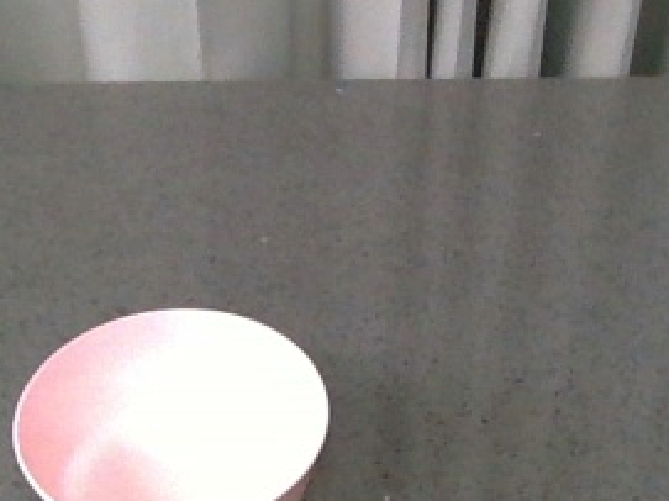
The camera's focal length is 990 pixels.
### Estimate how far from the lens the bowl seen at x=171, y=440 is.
approx. 425 millimetres

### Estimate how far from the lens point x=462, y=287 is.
approx. 528 millimetres

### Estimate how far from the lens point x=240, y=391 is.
approx. 433 millimetres

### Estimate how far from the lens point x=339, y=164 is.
approx. 644 millimetres

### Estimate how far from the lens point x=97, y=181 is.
approx. 615 millimetres

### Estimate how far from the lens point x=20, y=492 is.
approx. 398 millimetres

